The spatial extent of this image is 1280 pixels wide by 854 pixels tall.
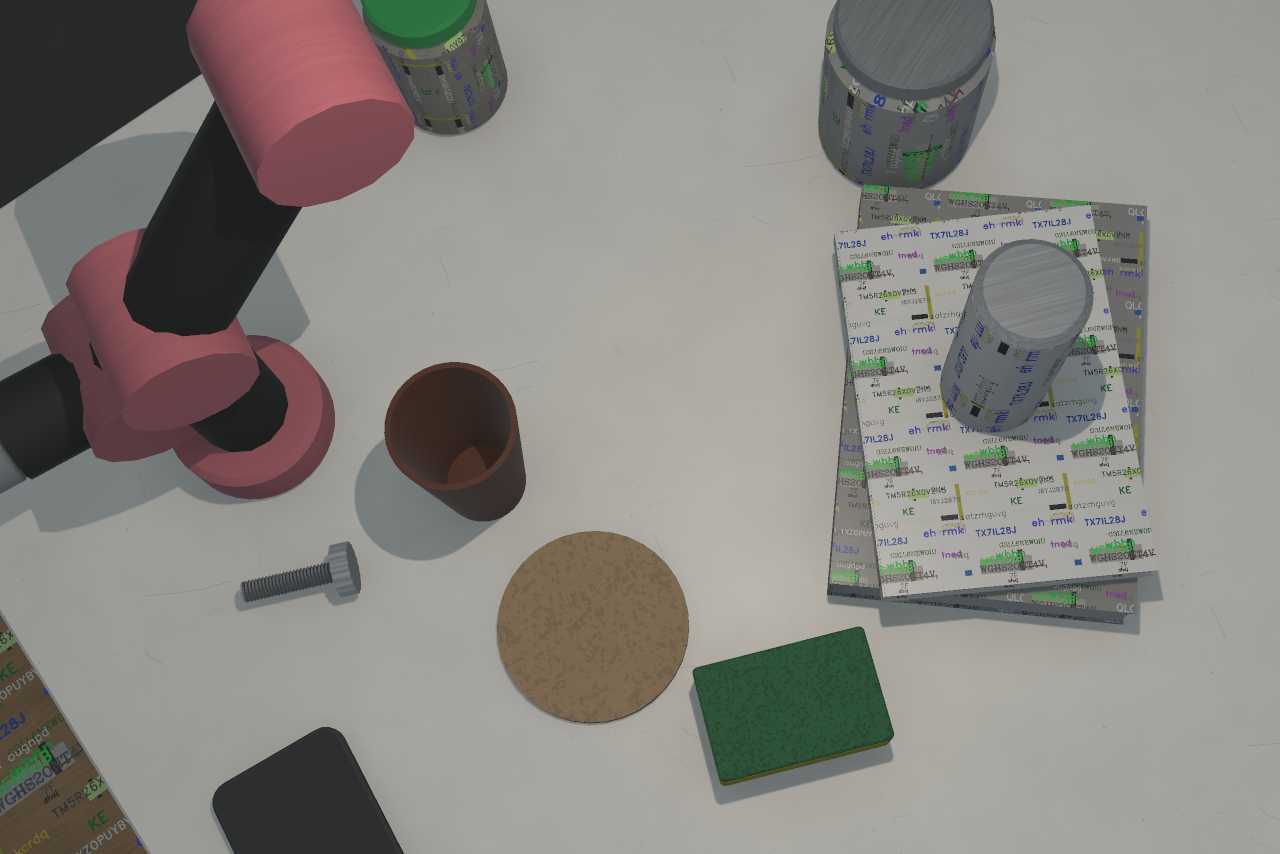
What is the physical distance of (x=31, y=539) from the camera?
0.888 m

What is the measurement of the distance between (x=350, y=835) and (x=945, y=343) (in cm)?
40.4

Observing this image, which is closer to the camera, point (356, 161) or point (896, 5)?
point (356, 161)

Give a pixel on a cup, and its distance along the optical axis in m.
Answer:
(458, 439), 0.867 m

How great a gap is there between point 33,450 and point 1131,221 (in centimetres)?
59.1

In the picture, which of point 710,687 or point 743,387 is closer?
point 710,687

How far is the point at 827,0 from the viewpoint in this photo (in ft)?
3.132

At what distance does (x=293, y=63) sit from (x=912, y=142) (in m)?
0.375

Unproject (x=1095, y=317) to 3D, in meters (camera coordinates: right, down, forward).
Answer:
(0.241, -0.058, 0.837)

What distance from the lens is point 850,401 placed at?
0.847 metres

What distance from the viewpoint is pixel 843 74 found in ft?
2.703

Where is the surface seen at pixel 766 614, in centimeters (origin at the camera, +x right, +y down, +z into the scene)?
(6.8, 10.0, 84.8)

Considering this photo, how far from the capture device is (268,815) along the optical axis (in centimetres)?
82.6

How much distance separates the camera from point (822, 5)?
37.56 inches

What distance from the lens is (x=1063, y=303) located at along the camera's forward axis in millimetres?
699

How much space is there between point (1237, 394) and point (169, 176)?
2.062 feet

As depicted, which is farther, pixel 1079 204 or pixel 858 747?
pixel 1079 204

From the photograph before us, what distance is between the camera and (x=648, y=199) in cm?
92.4

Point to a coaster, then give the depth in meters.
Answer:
[593, 627], 0.848 meters
